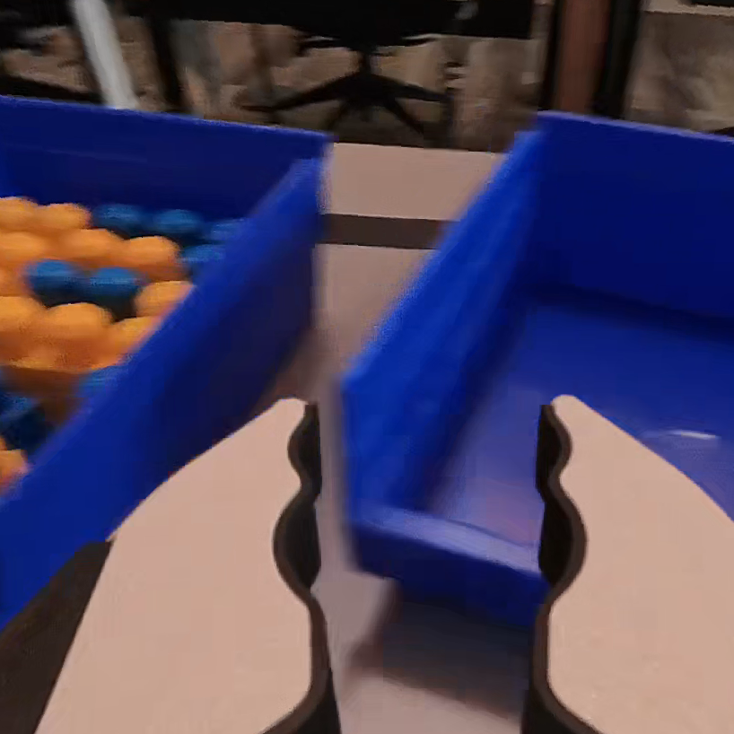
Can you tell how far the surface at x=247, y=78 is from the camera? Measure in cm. 324
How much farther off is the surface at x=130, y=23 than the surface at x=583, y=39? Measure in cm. 149
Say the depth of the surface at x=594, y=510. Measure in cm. 9
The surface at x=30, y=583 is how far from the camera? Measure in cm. 21
